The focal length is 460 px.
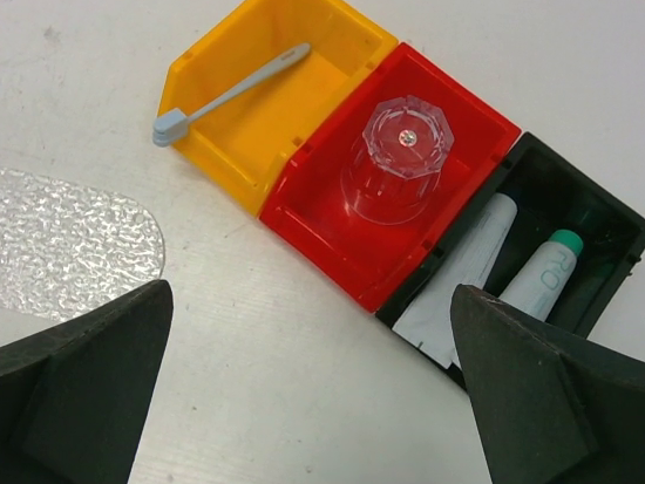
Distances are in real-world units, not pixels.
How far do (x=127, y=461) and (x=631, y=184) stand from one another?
480mm

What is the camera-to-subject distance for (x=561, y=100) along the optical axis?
1.484 feet

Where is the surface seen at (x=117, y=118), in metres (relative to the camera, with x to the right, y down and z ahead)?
(-0.191, -0.115, 0.425)

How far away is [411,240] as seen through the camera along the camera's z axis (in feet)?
1.316

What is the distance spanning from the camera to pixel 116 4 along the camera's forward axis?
45.4 centimetres

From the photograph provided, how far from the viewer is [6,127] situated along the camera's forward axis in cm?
41.8

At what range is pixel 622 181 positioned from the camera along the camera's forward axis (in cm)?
43.5

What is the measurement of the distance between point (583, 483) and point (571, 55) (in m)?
0.497

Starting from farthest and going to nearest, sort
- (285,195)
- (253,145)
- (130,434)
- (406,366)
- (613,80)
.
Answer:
(613,80) > (253,145) > (406,366) > (285,195) > (130,434)

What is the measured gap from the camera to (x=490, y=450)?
117 mm

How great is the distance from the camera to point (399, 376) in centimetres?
38.3

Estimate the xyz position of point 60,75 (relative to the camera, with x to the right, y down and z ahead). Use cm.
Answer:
(-25.1, -15.9, 43.3)

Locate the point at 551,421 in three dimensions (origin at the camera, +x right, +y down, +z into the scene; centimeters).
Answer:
(4.3, 3.4, 8.7)

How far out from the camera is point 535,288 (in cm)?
36.1

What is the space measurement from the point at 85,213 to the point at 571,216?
41.7cm

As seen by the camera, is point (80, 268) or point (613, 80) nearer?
point (80, 268)

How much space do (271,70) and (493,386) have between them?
37.2 cm

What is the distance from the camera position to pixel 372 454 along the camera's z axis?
1.207 feet

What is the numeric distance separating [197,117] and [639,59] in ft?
1.460

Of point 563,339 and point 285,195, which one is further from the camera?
point 285,195

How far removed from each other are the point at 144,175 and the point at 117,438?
341 mm

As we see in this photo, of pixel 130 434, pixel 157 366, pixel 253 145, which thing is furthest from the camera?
pixel 253 145

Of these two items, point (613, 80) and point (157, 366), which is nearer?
point (157, 366)
